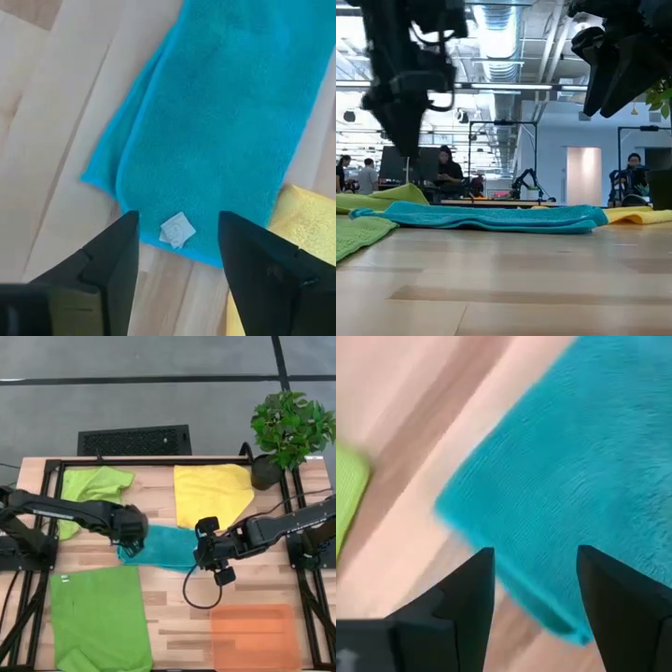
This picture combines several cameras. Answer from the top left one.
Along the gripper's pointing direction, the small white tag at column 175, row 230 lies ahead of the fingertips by 107 millimeters.
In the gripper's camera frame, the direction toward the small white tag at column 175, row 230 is down.
